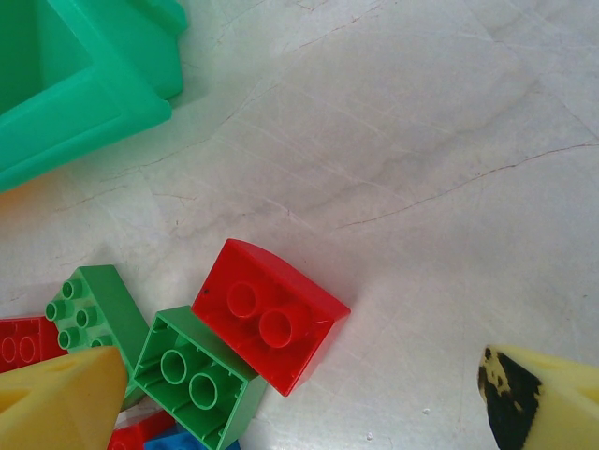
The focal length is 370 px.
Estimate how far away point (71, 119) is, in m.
0.150
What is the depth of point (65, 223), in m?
0.208
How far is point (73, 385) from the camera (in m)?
0.074
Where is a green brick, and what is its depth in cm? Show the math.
Location: (188, 369)
Endpoints: (150, 332), (246, 426)
Span in the image = √((246 − 150)² + (426 − 332)²) = 134 px
Real span ≈ 5.3 cm
Distance from the camera = focal length × real span ÷ span in the image = 370 × 5.3 ÷ 134 = 14.6 cm
